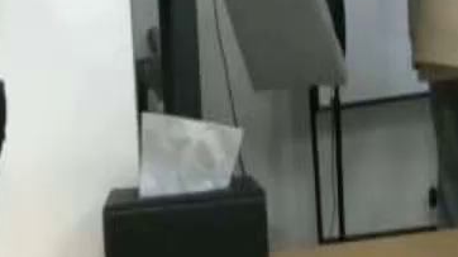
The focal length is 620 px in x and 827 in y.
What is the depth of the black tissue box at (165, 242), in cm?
74.2
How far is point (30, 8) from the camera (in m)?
0.885
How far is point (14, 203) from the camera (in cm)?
90.1
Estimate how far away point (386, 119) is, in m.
3.027
